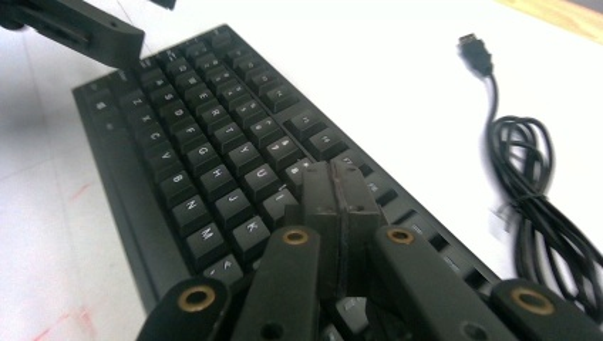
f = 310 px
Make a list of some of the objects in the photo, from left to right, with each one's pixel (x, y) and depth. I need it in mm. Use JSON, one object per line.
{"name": "black computer keyboard", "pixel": [201, 148], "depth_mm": 172}
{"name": "coiled black USB cable", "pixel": [549, 250], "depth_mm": 143}

